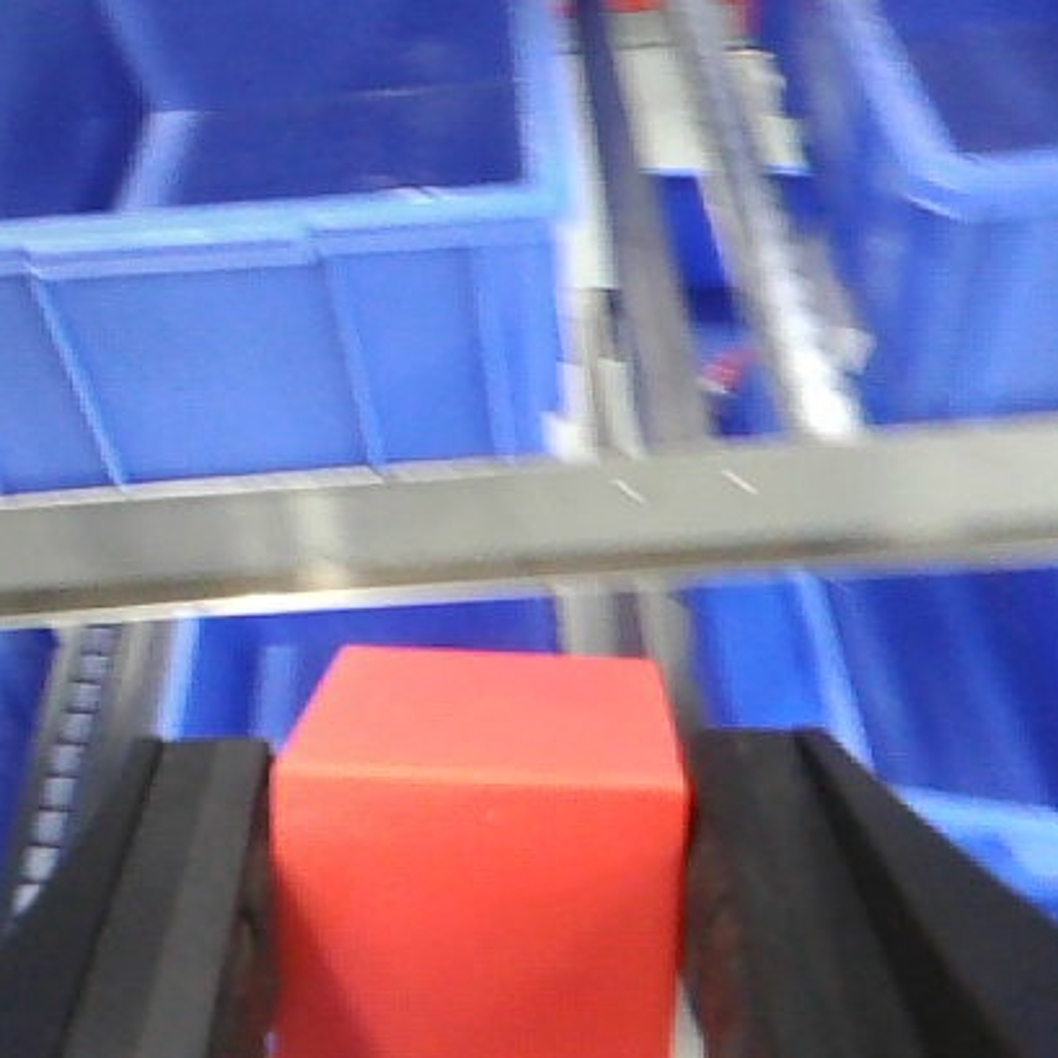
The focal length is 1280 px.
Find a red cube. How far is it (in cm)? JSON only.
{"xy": [482, 805], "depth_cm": 10.2}
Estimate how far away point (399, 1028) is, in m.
0.108
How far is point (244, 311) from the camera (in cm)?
58.9
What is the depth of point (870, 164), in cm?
65.7
